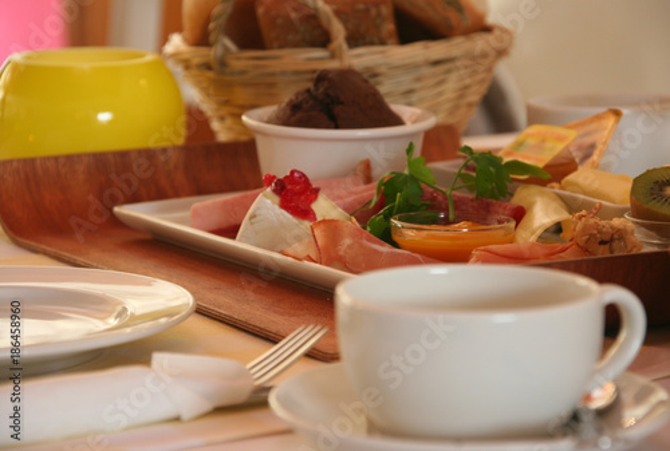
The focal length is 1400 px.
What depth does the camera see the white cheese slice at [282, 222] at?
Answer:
29.1 in
